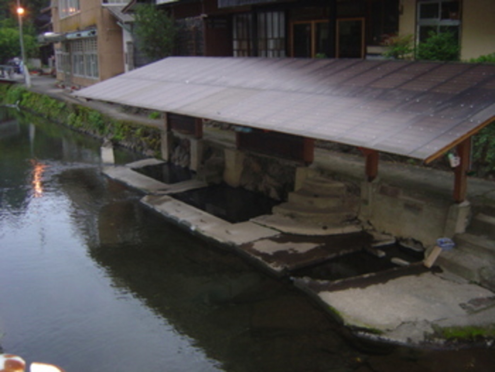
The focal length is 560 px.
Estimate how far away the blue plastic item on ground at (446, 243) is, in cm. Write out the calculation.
Edges: (436, 243), (454, 243)
True size ≈ 35.7 cm
Apparent size = 454 − 436 = 18 px
Depth = focal length × true size / apparent size = 560 × 35.7 / 18 = 1110.7 cm
